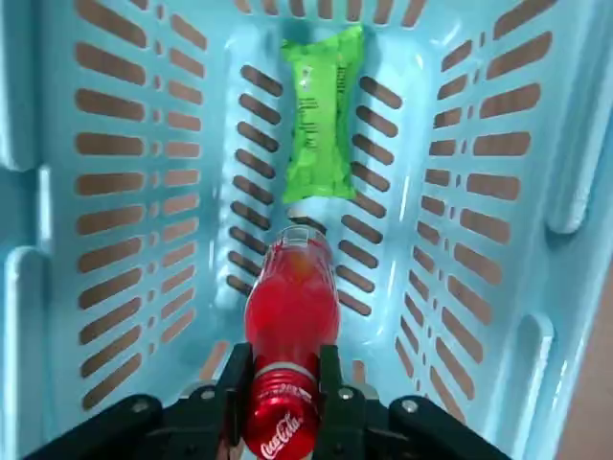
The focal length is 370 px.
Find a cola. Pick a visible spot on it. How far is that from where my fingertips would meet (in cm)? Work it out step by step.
Where the fingertips would meet: pixel (287, 361), depth ≈ 15.6 cm
Cola: pixel (287, 296), depth ≈ 17.2 cm
Forward = object depth − fingertip depth = 17.2 − 15.6 = 1.6 cm
Right of the fingertips ≈ -0.1 cm
Down from the fingertips ≈ -2.4 cm
Distance = √(forward² + right² + down²) = √(1.6² + (-0.1)² + (-2.4)²) = 2.9 cm
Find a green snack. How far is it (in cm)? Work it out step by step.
Location: (317, 119)
Edge pixels: (323, 39), (324, 197)
Size in pixels = √((324 − 323)² + (197 − 39)²) = 158 px
Actual size ≈ 11.3 cm
Distance = focal length × actual size / size in pixels = 370 × 11.3 / 158 = 26.5 cm
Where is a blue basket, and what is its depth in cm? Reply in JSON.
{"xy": [43, 287], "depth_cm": 16.0}
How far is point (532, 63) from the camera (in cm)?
15.4
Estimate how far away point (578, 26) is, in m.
0.130
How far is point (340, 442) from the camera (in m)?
0.080
